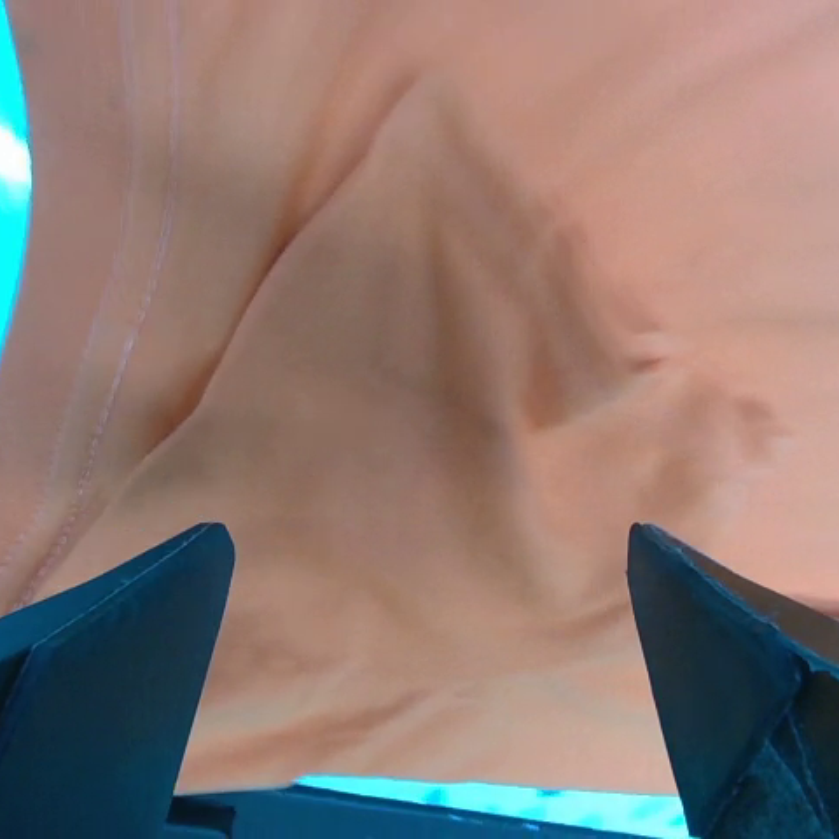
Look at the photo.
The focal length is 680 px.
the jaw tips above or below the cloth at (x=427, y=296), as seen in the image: Below.
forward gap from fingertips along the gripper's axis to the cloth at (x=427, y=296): 0.055 meters.
